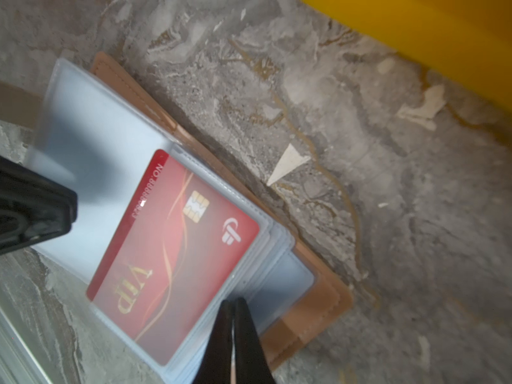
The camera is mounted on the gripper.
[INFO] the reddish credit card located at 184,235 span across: 53 mm.
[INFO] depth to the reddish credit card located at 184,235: 92 mm.
